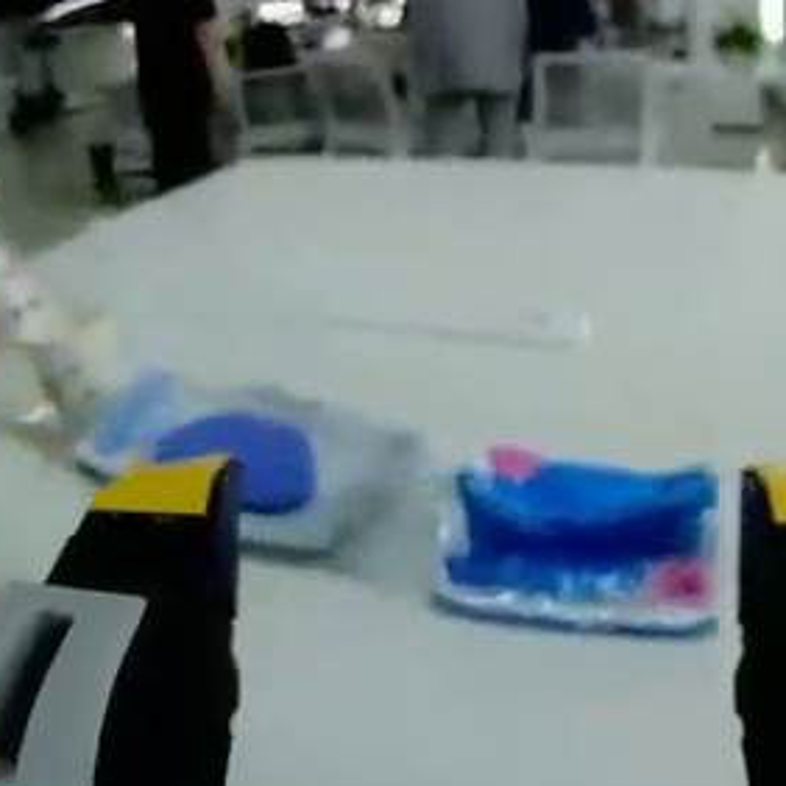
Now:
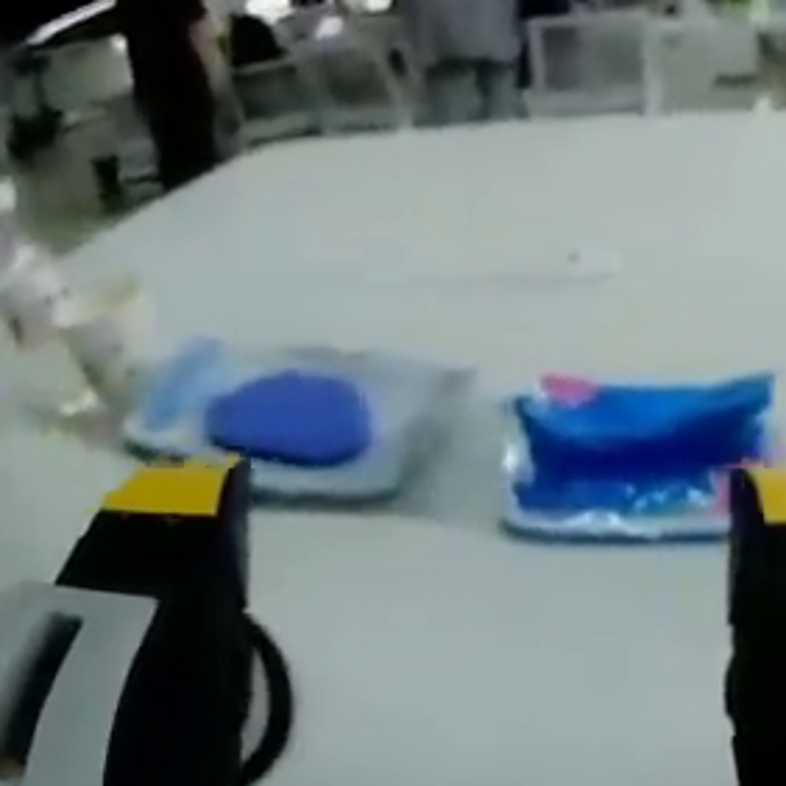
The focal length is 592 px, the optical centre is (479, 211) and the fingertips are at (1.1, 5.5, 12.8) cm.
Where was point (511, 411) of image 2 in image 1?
[453, 482]
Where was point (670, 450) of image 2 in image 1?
[608, 539]
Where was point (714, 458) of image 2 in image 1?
[652, 550]
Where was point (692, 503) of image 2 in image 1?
[626, 593]
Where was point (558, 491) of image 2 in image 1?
[492, 569]
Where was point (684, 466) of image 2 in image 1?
[621, 556]
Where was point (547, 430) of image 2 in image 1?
[486, 506]
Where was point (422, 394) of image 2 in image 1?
[367, 455]
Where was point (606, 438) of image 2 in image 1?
[545, 521]
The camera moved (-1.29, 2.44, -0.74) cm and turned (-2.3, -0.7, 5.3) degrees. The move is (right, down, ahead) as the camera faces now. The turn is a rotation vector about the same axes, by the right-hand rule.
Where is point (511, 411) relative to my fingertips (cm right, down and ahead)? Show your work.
Match in image 1: (453, 482)
Lens distortion: too large to triangulate
Depth by eye: about 26.8 cm
Right of the camera: about 1.5 cm
Down from the camera: about 9.4 cm
From the fingertips = (right, down, depth) - fingertips = (1.5, 9.4, 26.8) - (1.1, 5.5, 12.8) = (0.4, 3.9, 14.0) cm
If I closed now, would that point be between the fingertips? no
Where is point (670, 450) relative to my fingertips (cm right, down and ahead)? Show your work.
Match in image 1: (608, 539)
Lens distortion: too large to triangulate
Depth by eye: about 24.8 cm
Right of the camera: about 8.8 cm
Down from the camera: about 11.0 cm
From the fingertips = (right, down, depth) - fingertips = (8.8, 11.0, 24.8) - (1.1, 5.5, 12.8) = (7.7, 5.5, 12.0) cm
If I closed now, would that point be between the fingertips? no
